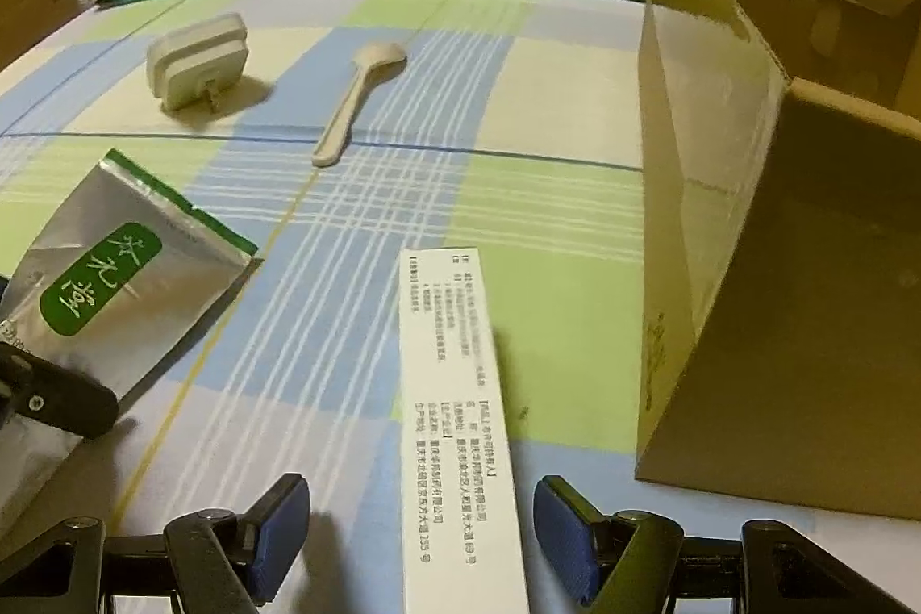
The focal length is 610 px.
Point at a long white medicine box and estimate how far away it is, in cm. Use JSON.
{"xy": [463, 454], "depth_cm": 12.5}
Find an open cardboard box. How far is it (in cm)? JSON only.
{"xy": [826, 269], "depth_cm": 10.2}
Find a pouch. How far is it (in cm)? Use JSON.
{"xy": [116, 285], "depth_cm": 19.8}
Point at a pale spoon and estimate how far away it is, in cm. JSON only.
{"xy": [380, 58], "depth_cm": 36.3}
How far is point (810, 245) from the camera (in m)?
0.100
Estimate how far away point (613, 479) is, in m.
0.178
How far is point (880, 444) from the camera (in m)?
0.132
